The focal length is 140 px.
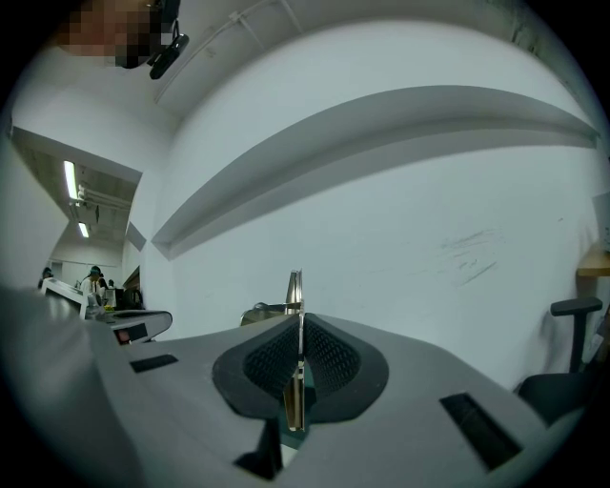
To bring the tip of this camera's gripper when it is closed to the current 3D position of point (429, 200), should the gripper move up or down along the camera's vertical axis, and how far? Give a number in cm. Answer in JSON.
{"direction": "up", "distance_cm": 18.3}

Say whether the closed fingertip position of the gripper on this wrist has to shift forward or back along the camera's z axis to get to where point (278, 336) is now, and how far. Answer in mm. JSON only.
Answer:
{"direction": "back", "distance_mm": 29}

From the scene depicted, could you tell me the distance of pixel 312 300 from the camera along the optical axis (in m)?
0.442

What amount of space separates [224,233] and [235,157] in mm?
370

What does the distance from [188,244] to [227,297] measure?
0.539 metres

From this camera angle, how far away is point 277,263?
512 mm

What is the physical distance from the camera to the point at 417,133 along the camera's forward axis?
363 millimetres

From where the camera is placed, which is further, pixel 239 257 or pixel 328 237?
pixel 239 257

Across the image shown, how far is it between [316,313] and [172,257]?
1.207 m

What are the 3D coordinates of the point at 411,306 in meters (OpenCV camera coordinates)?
(0.300, 0.176, 0.326)

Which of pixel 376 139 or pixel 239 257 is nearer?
pixel 376 139

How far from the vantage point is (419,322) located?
308mm

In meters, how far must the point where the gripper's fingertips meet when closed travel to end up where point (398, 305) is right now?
0.381

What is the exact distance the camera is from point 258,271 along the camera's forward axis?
541 millimetres

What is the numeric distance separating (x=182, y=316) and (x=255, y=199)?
0.989 metres

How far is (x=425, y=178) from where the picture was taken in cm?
35.0

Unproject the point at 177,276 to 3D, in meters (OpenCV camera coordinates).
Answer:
(-0.934, 0.248, 0.846)

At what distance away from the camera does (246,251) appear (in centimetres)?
58.2

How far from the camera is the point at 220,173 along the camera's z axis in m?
0.486

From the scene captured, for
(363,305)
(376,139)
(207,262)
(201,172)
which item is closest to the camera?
(363,305)

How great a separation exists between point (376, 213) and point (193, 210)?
870 millimetres

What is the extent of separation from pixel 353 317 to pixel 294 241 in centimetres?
30.9

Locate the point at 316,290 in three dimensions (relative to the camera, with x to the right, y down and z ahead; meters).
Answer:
(0.042, 0.148, 0.441)

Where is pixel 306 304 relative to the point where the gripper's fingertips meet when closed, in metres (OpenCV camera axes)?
(0.016, 0.147, 0.341)

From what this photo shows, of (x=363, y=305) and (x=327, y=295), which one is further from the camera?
(x=327, y=295)

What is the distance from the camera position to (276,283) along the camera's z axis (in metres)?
0.501

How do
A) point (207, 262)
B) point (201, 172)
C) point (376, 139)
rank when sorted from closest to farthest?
point (376, 139), point (201, 172), point (207, 262)
